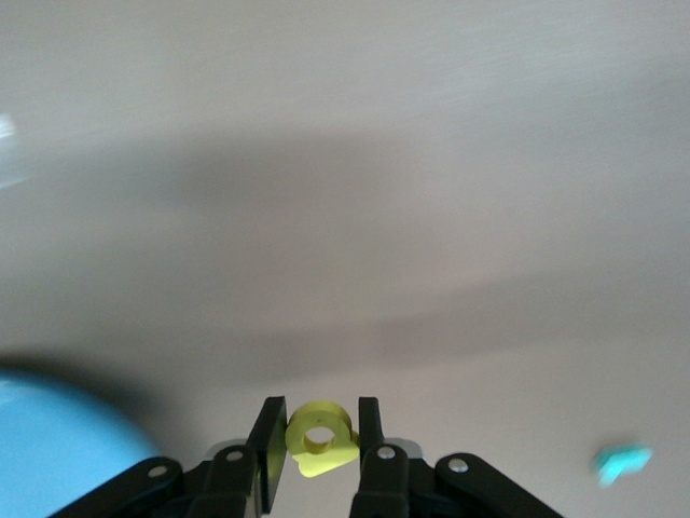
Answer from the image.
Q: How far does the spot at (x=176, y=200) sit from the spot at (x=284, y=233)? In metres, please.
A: 0.054
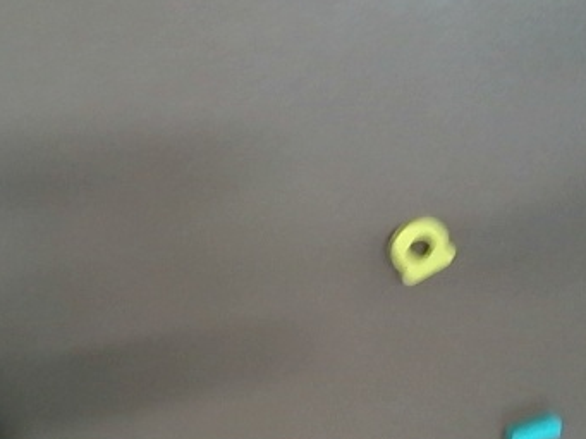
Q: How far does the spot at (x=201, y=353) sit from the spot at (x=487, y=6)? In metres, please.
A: 0.201
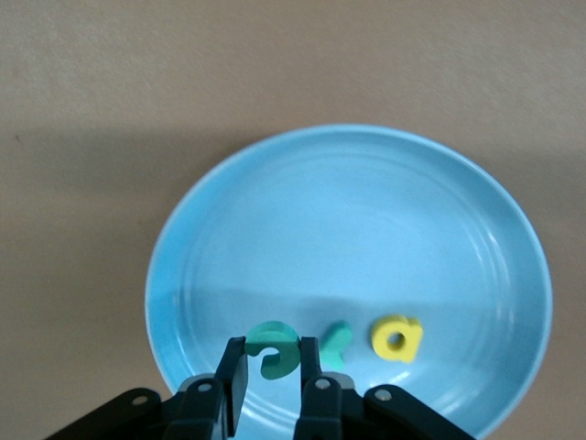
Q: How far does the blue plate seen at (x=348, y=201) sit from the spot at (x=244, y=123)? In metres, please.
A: 0.063
